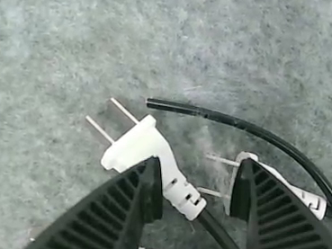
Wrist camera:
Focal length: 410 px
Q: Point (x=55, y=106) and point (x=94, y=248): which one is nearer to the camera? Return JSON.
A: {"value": "point (x=94, y=248)"}
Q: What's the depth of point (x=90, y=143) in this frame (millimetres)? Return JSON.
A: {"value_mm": 160}
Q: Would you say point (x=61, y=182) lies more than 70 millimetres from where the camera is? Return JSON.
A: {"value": true}
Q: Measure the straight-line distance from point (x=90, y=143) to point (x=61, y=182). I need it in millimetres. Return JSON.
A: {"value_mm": 18}
